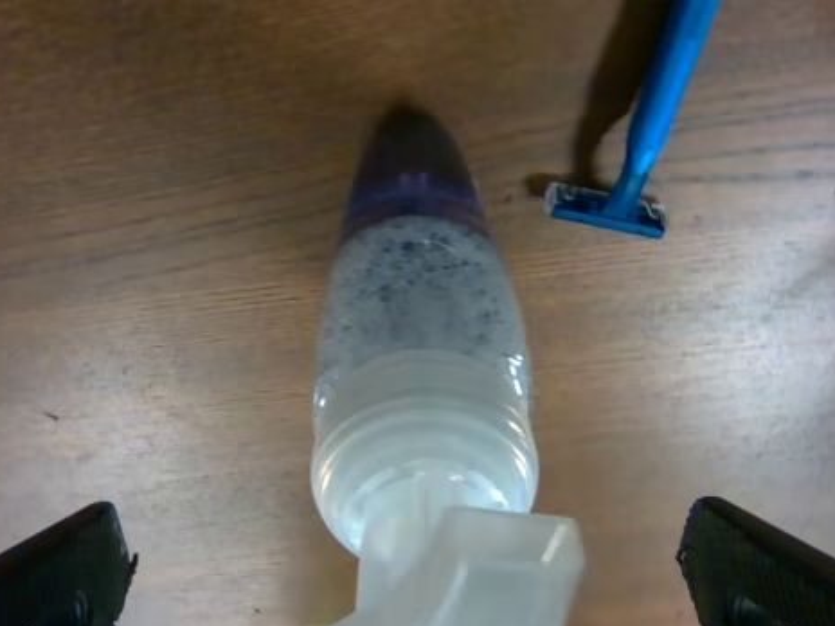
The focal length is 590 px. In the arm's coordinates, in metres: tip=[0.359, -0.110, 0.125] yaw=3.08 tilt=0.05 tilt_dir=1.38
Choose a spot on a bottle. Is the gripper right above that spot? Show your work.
Bottle: pixel (420, 342)
Spot straight below the gripper: (405, 531)
Error right in the image: about 0.003 m
Error up in the image: about 0.021 m
Image right, in the arm's axes = (cos(yaw), sin(yaw)) = (cos(3.08), sin(3.08)) = (-0.998, 0.062)
Image up, in the arm's axes = (-sin(yaw), cos(yaw)) = (-0.062, -0.998)
Move = error right * image right + error up * image up = 0.003 * (-0.998, 0.062) + 0.021 * (-0.062, -0.998) = (-0.004, -0.021) m
New position = tip + move = (0.359, -0.110) + (-0.004, -0.021) = (0.355, -0.131) m
Length of the move = sqrt((-0.004)^2 + (-0.021)^2) = 0.021 m
Lined up (within 0.02 m)? 0.021 >= 0.02, so no
